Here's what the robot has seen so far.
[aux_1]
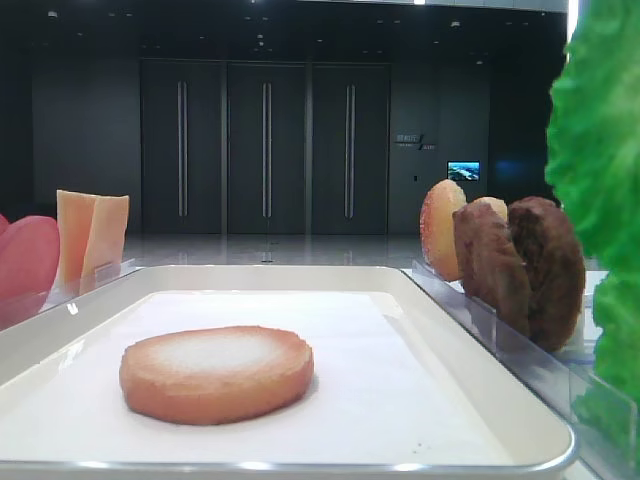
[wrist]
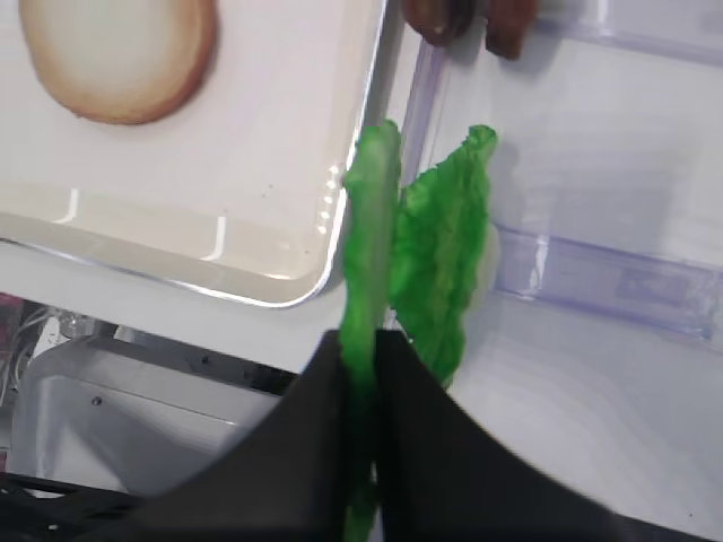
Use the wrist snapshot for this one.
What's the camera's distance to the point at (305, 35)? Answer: 10.8 inches
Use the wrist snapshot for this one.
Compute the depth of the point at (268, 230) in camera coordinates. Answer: 11.3 inches
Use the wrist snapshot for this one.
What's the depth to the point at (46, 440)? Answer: 23.3 inches
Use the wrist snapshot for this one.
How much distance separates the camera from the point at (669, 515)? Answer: 11.0 inches
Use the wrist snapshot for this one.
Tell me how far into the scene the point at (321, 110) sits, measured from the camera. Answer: 10.9 inches
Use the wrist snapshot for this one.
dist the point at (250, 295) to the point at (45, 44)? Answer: 6.3 inches
